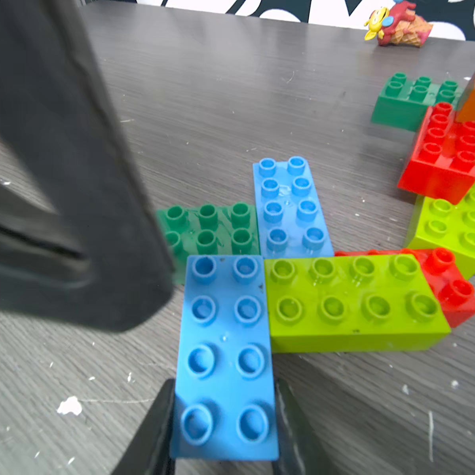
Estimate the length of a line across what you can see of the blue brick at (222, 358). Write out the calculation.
Real span: about 2.9 cm
Edge pixels: (178, 358), (270, 358)
Span in the image = 270 - 178 = 92 px
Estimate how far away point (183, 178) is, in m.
0.211
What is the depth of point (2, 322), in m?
0.151
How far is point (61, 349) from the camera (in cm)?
13.8
